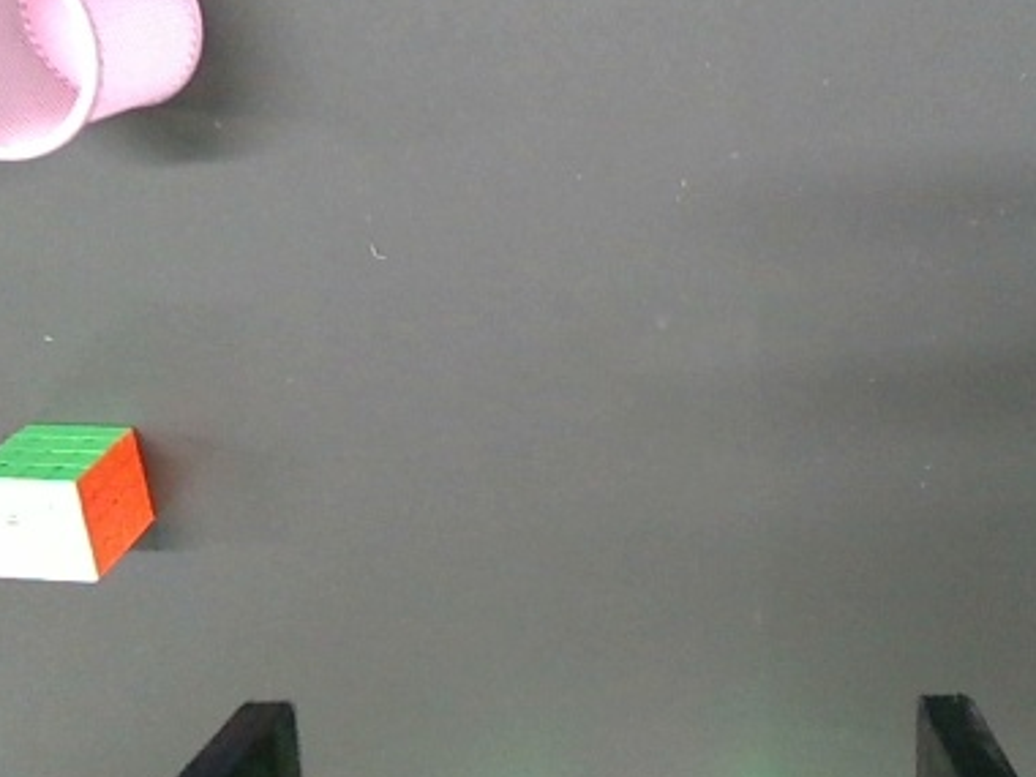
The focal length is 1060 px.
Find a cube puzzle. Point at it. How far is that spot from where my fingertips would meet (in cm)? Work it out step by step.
Where the fingertips would meet: pixel (612, 768), depth ≈ 16.4 cm
Cube puzzle: pixel (55, 505), depth ≈ 52.2 cm
Ahead = object depth - fingertip depth = 52.2 - 16.4 = 35.8 cm
Right of the fingertips ≈ -30.0 cm
Down from the fingertips ≈ 0.6 cm
Straight-line distance = √(ahead² + right² + down²) = √(35.8² + (-30.0)² + 0.6²) = 46.7 cm
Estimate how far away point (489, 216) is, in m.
0.515
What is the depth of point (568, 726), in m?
0.643
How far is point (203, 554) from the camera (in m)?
0.602
